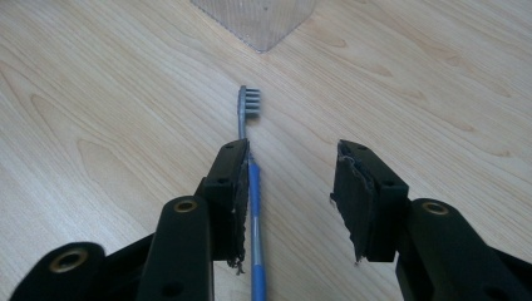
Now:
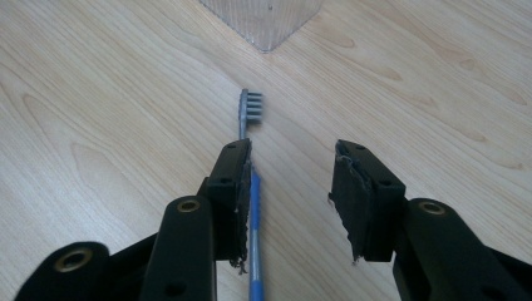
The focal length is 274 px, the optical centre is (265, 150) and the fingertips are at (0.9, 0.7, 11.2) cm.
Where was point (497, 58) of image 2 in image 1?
[480, 55]
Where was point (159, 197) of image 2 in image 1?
[163, 188]
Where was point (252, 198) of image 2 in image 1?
[252, 188]
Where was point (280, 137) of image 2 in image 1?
[278, 130]
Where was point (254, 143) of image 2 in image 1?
[252, 137]
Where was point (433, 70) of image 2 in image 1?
[421, 67]
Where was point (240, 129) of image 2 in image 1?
[239, 123]
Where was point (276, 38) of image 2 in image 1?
[272, 39]
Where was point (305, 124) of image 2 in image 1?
[301, 118]
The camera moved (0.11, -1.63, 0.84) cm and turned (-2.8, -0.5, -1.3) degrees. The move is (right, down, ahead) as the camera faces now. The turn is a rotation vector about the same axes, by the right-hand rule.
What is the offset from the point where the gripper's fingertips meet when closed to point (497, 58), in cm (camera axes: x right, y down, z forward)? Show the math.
Same point in image 1: (480, 55)
Lens distortion: small
Without the rotation = (480, 55) rotated by (2.8, 0.5, 1.3) degrees = (490, 44)
Parallax in y = 44 - 58 = -14 px
Pixels from centre = 44 - 150 = -106 px
Depth = (focal length * move down - pixels from centre * move ahead) / parallax = (274 * (-1.63) - (-106) * 0.84) / (-14) = (-446.62 - (-89.04)) / (-14) = -357.58 / (-14) = 25.5 cm
Right of the camera: about 21.8 cm
Down from the camera: about -8.7 cm
Offset = (right, down, depth) - fingertips = (21.8, -8.7, 25.5) - (0.9, 0.7, 11.2) = (20.9, -9.4, 14.3) cm
Between the fingers? no
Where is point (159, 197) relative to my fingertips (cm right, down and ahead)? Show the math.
Same point in image 1: (163, 188)
Lens distortion: small
Without the rotation = (163, 188) rotated by (2.8, 0.5, 1.3) degrees = (166, 172)
Parallax in y = 172 - 197 = -25 px
Pixels from centre = 172 - 150 = 22 px
Depth = (focal length * move down - pixels from centre * move ahead) / parallax = (274 * (-1.63) - 22 * 0.84) / (-25) = (-446.62 - 18.48) / (-25) = -465.1 / (-25) = 18.6 cm
Right of the camera = (x - centre x) * depth / focal length = (159 - 265) * 18.6 / 274 = -7.2 cm
Down from the camera = (y - centre y) * depth / focal length = (197 - 150) * 18.6 / 274 = 3.2 cm
Offset = (right, down, depth) - fingertips = (-7.2, 3.2, 18.6) - (0.9, 0.7, 11.2) = (-8.1, 2.5, 7.4) cm
Between the fingers? no
